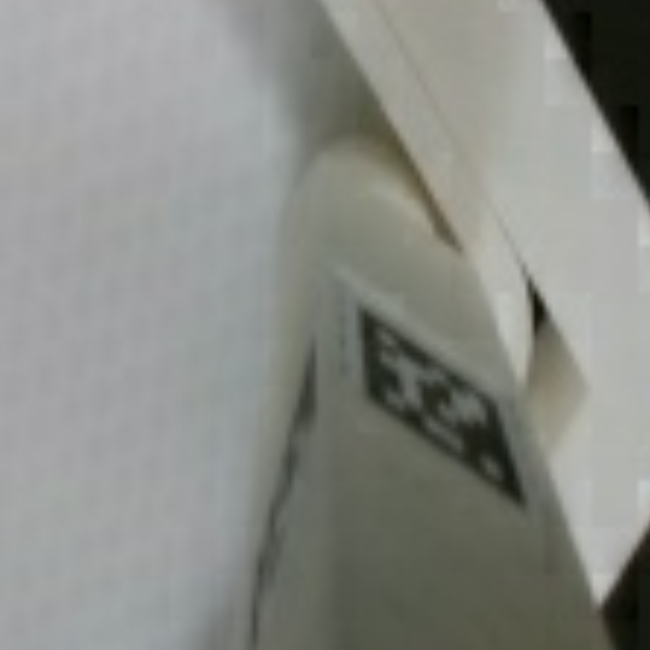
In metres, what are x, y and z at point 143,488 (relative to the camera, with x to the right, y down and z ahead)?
(-0.038, 0.020, 0.199)

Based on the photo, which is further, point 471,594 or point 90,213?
point 90,213

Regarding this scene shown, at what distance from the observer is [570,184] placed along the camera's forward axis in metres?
0.166

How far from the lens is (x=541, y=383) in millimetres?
184

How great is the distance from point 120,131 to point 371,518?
0.119 m

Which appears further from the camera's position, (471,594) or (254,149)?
(254,149)

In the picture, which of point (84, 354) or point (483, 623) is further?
point (84, 354)

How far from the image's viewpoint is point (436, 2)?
0.524 ft

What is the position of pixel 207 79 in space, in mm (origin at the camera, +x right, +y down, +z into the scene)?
(-23, -28, 185)

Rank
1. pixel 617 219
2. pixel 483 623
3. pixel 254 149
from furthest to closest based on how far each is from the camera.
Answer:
pixel 254 149, pixel 617 219, pixel 483 623

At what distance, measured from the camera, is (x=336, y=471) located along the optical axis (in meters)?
0.084

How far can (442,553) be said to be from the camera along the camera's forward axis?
0.083 m

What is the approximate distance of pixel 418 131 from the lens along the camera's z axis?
6.41 inches

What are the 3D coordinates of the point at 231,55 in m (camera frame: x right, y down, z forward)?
(-0.019, -0.030, 0.185)

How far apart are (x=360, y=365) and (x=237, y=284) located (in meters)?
0.090

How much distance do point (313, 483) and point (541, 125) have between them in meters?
0.091

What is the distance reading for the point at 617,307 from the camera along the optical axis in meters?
0.170

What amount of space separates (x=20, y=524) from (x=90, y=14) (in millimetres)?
63

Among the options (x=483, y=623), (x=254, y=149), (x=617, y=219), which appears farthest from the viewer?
(x=254, y=149)

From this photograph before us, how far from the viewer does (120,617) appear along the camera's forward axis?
20.3 cm

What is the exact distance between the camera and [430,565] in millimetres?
80

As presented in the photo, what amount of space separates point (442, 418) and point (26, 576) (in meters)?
0.124

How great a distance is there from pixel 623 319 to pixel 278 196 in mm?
70
